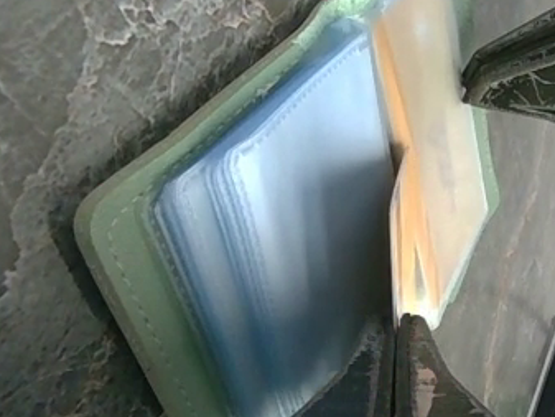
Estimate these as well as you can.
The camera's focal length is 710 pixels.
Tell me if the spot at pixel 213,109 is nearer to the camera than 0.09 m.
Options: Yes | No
No
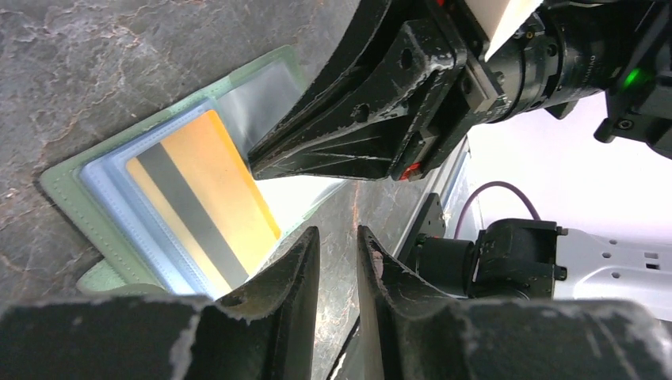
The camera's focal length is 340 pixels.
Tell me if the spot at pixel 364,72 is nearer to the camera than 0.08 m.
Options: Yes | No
No
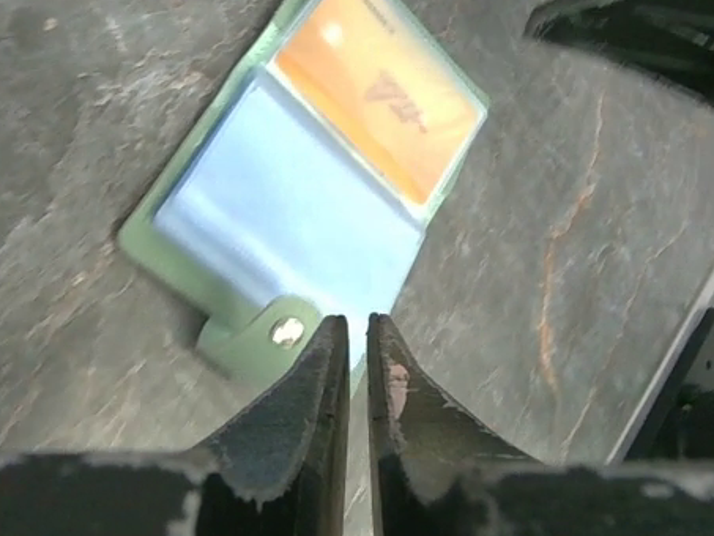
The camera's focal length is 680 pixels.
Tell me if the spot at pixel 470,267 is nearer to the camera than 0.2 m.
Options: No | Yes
No
